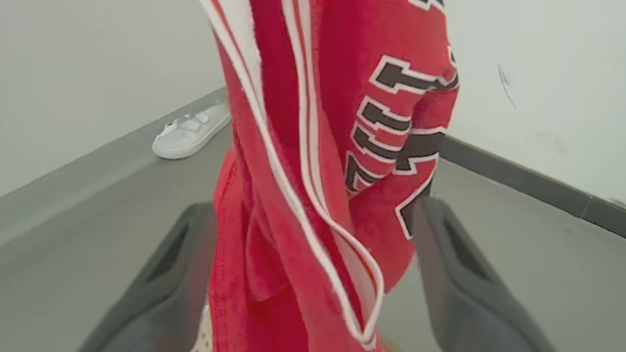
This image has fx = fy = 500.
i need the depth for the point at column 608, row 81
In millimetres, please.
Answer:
About 622 millimetres.
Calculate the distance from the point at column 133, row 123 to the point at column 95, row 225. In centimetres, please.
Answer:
About 17.7 centimetres.
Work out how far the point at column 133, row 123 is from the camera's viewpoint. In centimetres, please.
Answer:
About 81.3 centimetres.
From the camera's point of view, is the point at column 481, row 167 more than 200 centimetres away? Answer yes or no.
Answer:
No.
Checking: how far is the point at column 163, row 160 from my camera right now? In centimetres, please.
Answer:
About 89.3 centimetres.
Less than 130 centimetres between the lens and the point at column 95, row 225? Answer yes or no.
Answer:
Yes.
